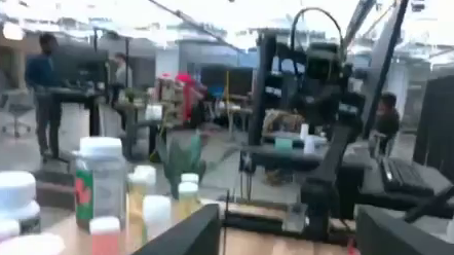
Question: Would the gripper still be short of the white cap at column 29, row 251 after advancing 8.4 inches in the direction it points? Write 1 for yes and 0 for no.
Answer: 0

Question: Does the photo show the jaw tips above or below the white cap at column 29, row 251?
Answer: Above.

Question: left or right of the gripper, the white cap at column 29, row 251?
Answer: Left.

